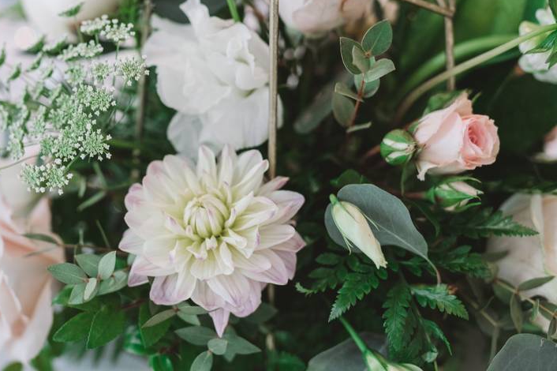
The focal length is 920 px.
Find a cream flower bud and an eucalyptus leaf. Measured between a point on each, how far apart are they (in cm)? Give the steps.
Cream flower bud: pixel (357, 230), depth: about 42.5 cm
Eucalyptus leaf: pixel (381, 219), depth: about 44.0 cm
Difference in the image plane: about 1.5 cm
Depth difference = 44.0 - 42.5 = 1.5 cm
Distance = sqrt(difference in the image plane^2 + depth difference^2) = sqrt(1.5^2 + 1.5^2) = 2.1 cm
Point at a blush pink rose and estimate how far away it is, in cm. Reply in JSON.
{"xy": [4, 282], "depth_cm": 51.0}
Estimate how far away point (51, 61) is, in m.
0.478
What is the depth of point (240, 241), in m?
0.432
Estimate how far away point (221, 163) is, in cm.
45.9
